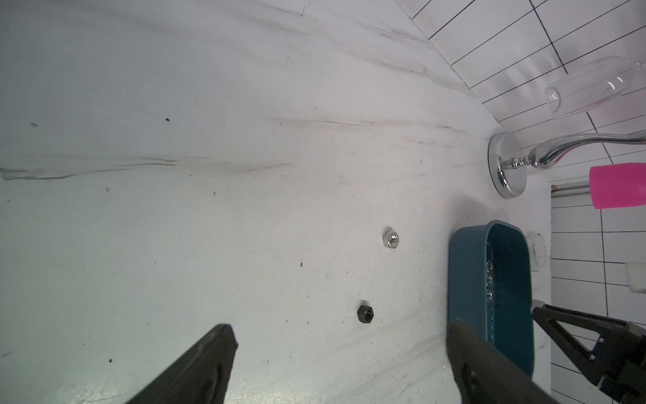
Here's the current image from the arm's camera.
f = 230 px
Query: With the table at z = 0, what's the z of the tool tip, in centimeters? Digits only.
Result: 14.9
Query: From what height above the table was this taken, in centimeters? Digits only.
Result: 23.4
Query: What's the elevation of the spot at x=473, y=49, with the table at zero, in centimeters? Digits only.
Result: 4.2
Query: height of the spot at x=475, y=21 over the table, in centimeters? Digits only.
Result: 6.6
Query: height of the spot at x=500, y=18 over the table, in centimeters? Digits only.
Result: 9.4
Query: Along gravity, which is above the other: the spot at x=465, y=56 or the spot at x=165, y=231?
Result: spot at x=465, y=56
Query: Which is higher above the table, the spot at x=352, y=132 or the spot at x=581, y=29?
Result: spot at x=581, y=29
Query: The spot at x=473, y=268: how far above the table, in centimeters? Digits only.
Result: 4.9
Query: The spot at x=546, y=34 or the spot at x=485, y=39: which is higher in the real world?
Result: spot at x=546, y=34
